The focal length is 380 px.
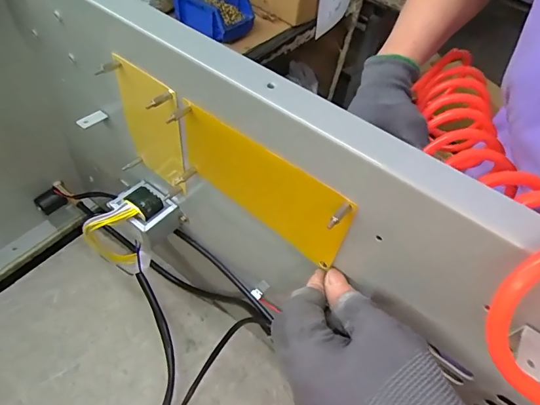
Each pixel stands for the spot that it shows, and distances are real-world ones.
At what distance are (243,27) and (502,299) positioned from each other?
75.5cm

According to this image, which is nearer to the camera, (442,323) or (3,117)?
(442,323)

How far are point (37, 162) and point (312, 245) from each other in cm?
37.7

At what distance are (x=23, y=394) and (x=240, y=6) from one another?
0.750m

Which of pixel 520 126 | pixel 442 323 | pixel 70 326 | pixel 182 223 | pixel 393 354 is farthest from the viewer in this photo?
pixel 70 326

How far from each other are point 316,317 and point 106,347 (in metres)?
0.306

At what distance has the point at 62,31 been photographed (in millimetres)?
299

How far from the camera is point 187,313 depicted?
1.489 ft

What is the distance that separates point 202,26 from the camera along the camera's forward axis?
774mm

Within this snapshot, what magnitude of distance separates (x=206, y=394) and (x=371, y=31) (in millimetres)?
1068

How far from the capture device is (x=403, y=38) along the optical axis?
0.367 metres

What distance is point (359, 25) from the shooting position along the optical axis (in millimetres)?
1072

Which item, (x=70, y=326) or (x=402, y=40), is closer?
(x=402, y=40)

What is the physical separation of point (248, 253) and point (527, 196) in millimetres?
242

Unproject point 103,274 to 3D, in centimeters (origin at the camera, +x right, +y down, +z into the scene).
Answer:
(-20.4, 8.8, 46.7)

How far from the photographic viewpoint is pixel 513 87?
26.9 cm

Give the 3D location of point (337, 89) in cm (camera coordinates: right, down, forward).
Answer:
(22.1, -36.8, 124.0)

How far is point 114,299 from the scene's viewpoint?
1.487 feet

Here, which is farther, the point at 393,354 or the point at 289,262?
the point at 289,262

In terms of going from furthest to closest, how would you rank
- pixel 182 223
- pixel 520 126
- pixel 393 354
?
pixel 182 223 > pixel 520 126 > pixel 393 354

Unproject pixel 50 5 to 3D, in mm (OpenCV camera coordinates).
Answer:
(-165, -148, 285)

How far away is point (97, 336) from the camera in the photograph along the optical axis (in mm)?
431

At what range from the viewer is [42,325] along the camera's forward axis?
1.415 ft
